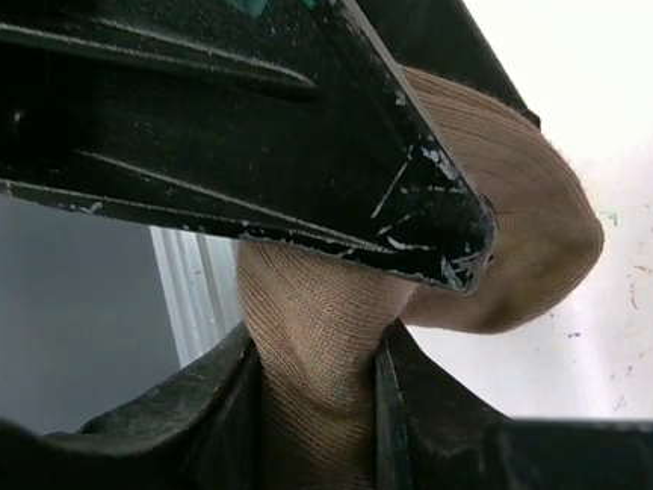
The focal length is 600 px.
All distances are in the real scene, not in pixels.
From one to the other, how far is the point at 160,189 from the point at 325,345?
0.128 feet

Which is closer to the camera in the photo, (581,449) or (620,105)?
(581,449)

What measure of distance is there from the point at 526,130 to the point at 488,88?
0.069ft

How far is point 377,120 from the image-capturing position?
8.2 centimetres

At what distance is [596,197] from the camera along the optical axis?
0.320 meters

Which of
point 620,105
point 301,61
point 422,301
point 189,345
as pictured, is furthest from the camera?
point 189,345

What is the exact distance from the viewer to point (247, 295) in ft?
0.360

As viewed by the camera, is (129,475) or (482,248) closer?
(129,475)

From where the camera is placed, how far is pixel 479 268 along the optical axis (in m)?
0.089

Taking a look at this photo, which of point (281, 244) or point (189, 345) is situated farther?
point (189, 345)

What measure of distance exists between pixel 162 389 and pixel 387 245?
40 mm

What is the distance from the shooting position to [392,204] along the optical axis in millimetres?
87

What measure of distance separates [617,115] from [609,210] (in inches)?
2.02

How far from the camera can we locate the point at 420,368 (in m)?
0.098

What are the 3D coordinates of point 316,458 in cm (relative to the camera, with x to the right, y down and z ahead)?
(-0.2, 4.1, 11.5)

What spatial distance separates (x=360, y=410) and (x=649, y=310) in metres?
0.261

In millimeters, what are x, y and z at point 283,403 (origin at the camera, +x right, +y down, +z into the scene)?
(-8, 30, 112)

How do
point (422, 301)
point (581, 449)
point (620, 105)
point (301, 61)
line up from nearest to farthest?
1. point (581, 449)
2. point (301, 61)
3. point (422, 301)
4. point (620, 105)

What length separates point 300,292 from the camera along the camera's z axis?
10.4 cm

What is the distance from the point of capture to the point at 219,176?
0.094 metres

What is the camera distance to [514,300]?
0.162m

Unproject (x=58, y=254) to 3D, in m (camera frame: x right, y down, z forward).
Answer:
(-0.230, 0.008, 0.516)

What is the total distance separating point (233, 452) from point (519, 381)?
29.4 centimetres
